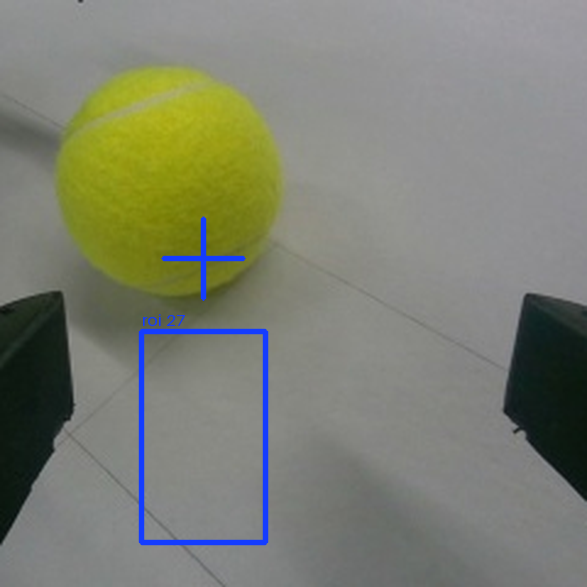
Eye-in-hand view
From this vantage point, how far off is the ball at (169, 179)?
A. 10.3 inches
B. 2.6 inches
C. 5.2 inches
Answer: C.
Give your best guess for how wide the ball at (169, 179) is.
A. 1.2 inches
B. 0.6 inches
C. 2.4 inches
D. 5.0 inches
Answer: C.
